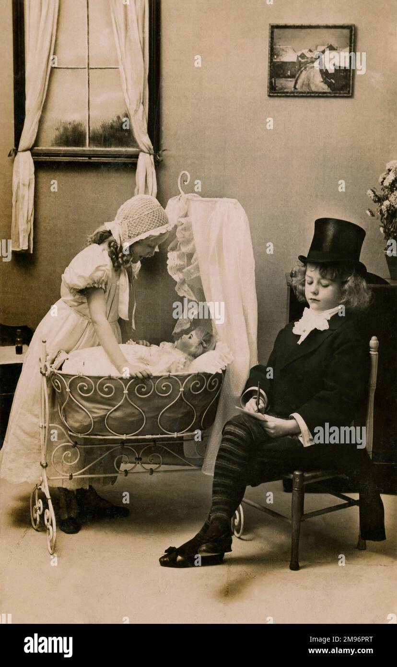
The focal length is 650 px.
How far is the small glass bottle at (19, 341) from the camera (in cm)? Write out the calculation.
Edges: (19, 328), (19, 355)
Real size ~ 10.8 cm
Apparent size = 355 - 328 = 27 px
Distance from the camera = focal length * real size / apparent size = 650 * 10.8 / 27 = 260.0 cm
